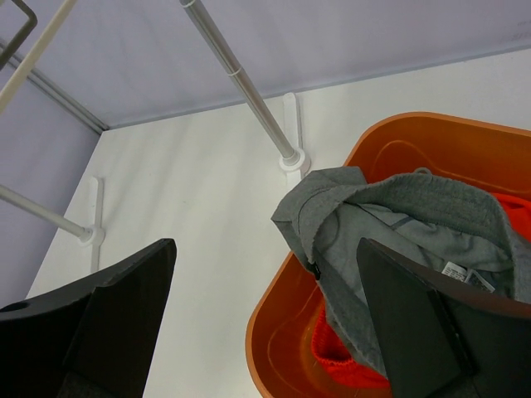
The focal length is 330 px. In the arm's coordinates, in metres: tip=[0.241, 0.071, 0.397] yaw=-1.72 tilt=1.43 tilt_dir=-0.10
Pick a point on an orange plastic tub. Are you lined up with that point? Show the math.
Orange plastic tub: at (485, 155)
Going straight down, the gripper lands at: (351, 328)
Gap right in the image ≈ 0.186 m
Gap up in the image ≈ 0.194 m
Image right, in the arm's axes = (cos(yaw), sin(yaw)) = (cos(-1.72), sin(-1.72)) = (-0.149, -0.989)
Image up, in the arm's axes = (-sin(yaw), cos(yaw)) = (0.989, -0.149)
Move = gap right × image right + gap up × image up = 0.186 × (-0.149, -0.989) + 0.194 × (0.989, -0.149) = (0.164, -0.213) m
Goal = tip + move = (0.241, 0.071) + (0.164, -0.213) = (0.405, -0.142) m
Distance to move = √(0.164² + (-0.213)²) = 0.269 m
Lined up (within 0.02 m)? 0.269 ≥ 0.02, so no
